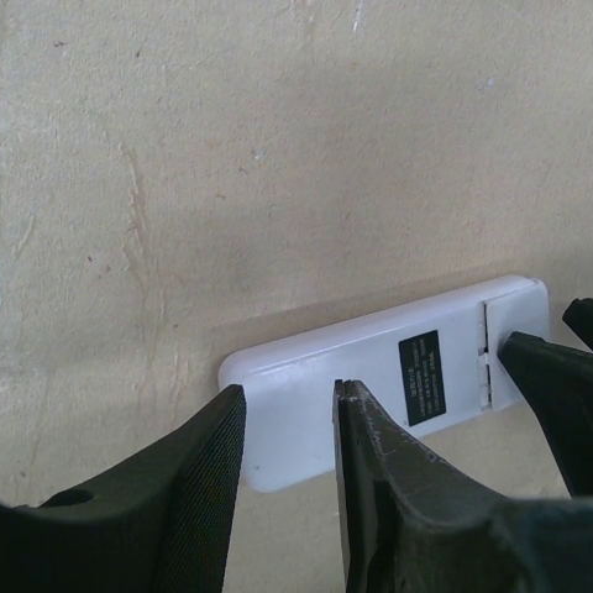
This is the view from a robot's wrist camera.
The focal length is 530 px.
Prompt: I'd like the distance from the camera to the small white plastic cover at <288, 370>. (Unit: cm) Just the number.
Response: 18.4

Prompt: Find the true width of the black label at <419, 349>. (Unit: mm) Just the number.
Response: 16

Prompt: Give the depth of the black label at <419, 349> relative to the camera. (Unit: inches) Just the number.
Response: 7.8

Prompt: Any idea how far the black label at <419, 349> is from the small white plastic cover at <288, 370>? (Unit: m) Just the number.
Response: 0.051

